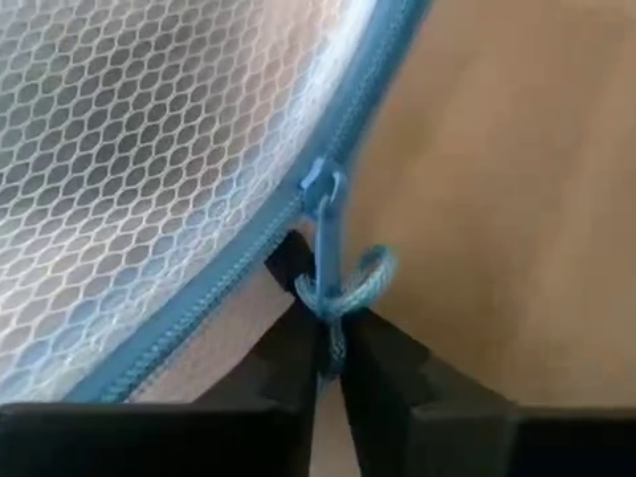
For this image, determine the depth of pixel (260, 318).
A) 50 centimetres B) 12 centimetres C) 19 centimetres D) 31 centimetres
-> B
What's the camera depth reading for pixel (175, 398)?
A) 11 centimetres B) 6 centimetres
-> A
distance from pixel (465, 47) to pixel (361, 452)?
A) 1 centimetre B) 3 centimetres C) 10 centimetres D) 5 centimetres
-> C
